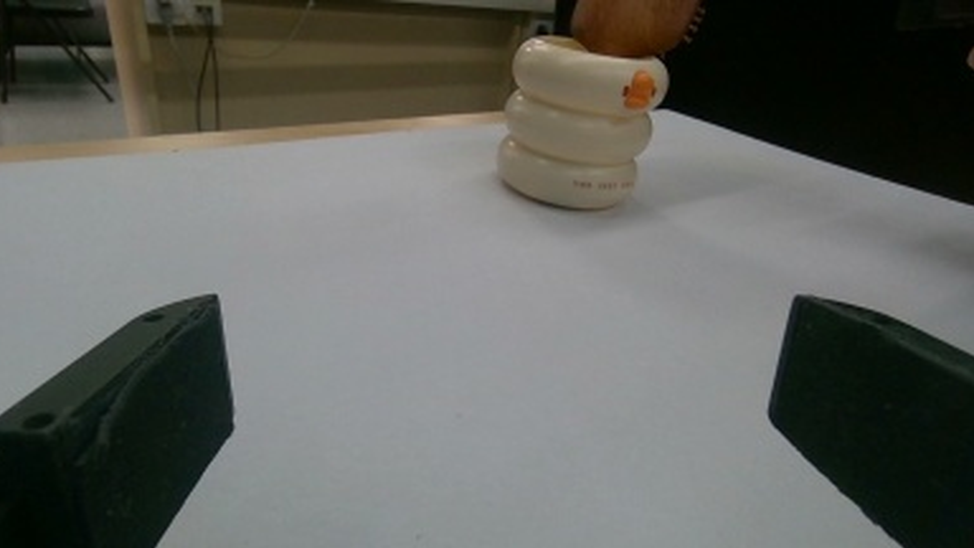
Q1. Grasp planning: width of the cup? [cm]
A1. 9.9

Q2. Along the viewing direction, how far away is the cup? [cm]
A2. 35.2

